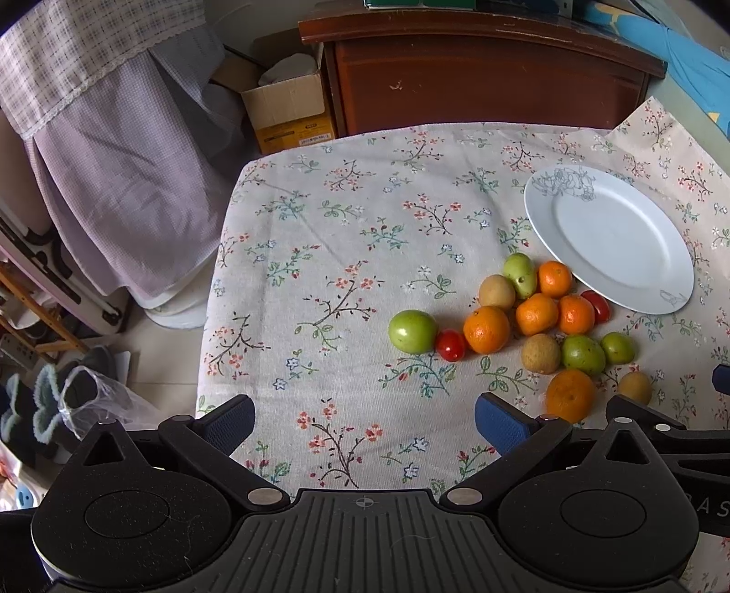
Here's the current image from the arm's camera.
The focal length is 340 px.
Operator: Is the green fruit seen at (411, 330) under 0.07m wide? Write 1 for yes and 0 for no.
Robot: 1
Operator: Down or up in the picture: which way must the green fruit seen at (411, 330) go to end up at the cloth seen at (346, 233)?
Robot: up
